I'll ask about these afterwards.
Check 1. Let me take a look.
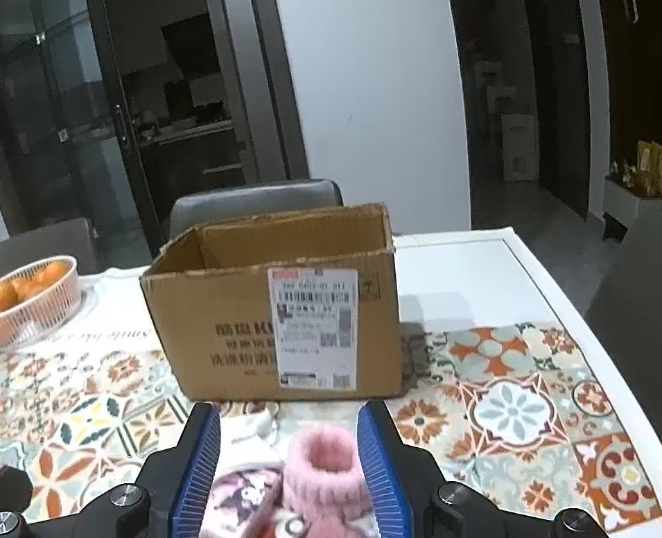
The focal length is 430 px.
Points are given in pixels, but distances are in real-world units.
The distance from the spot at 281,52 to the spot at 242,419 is 132.6cm.
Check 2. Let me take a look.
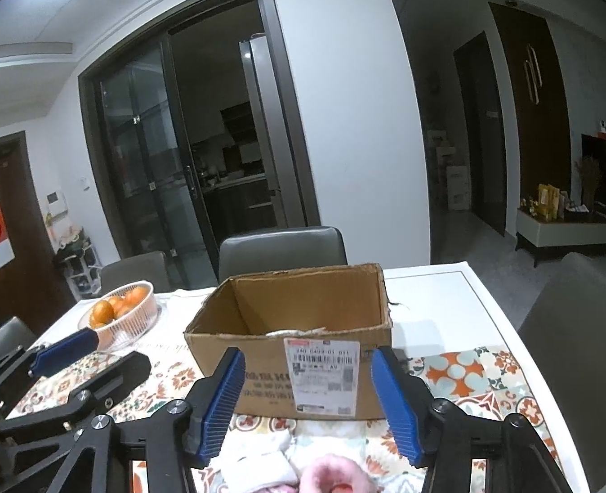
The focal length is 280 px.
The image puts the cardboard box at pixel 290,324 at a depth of 42.1cm.
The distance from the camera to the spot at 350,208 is 142.9cm.
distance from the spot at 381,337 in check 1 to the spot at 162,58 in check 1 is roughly 376.8cm
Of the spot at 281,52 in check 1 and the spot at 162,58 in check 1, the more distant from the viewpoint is the spot at 162,58 in check 1.
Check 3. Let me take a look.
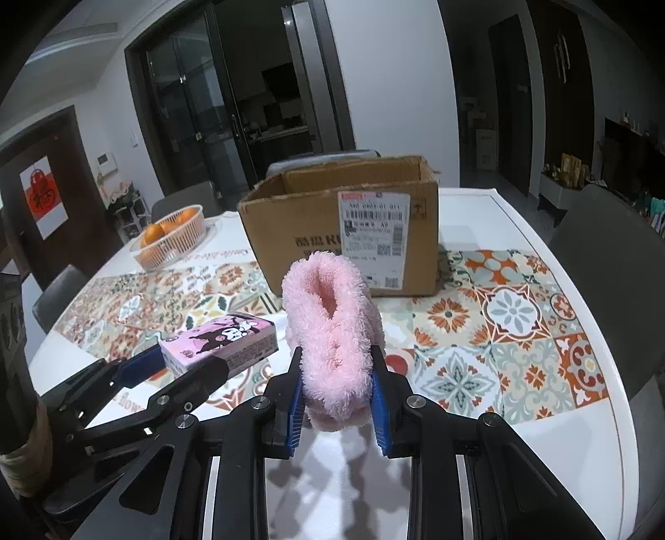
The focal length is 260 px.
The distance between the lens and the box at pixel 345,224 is 27.1cm.
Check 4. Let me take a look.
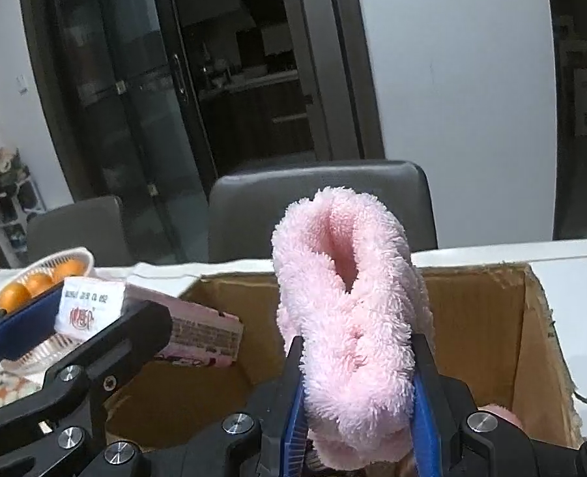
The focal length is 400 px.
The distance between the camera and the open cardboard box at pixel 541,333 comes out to 16.9cm.
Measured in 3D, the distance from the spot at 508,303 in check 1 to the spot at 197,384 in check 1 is 39.2cm.
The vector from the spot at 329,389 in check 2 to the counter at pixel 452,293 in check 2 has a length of 36.4cm.
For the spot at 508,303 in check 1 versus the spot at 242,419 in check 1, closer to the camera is the spot at 242,419 in check 1.
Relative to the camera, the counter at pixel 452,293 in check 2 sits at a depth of 50.1cm.
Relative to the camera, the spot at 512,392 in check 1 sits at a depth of 38.0cm.
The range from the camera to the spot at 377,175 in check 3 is 36.1cm.
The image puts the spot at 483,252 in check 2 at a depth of 209.7cm.
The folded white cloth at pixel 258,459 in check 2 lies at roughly 25.1cm from the camera.
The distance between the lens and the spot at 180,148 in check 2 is 152.7cm.
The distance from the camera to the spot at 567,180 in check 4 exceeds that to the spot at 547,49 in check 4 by 113.4cm.
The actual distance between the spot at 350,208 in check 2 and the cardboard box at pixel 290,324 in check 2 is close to 109.3cm.
